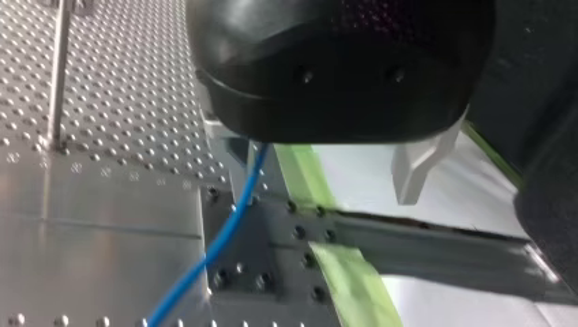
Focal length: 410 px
Q: Looking at this photo, what's the depth of the surface at (494, 308) in cm? A rough figure will do. Answer in a sentence.
A: It's about 37 cm away.
Q: Looking at this photo, what's the depth of the surface at (70, 105) in cm? A rough figure will do. Answer in a sentence.
A: It's about 36 cm away.
Q: Looking at this photo, what's the depth of the surface at (87, 55) in cm? A rough figure will do. Answer in a sentence.
A: It's about 43 cm away.
Q: Looking at this photo, what's the depth of the surface at (327, 244) in cm? A rough figure will do. Answer in a sentence.
A: It's about 35 cm away.
Q: Looking at this photo, what's the depth of the surface at (381, 256) in cm? A rough figure will do. Answer in a sentence.
A: It's about 38 cm away.
Q: Looking at this photo, what's the depth of the surface at (297, 250) in cm? A rough figure will do. Answer in a sentence.
A: It's about 33 cm away.
